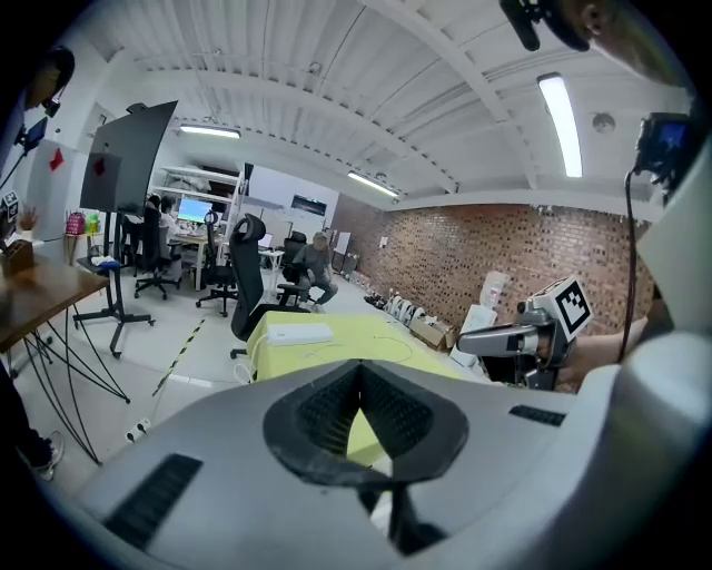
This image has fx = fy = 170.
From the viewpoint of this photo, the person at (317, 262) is 2.37 meters away.
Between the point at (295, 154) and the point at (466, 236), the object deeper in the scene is the point at (295, 154).
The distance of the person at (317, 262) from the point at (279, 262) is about 0.73 meters.
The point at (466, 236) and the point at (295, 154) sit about 3.65 meters from each other.
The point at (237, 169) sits 3.55 meters from the camera.
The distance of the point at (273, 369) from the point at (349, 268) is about 5.41 meters.
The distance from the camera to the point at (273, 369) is 0.38 meters.
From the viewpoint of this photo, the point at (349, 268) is 5.75 meters away.
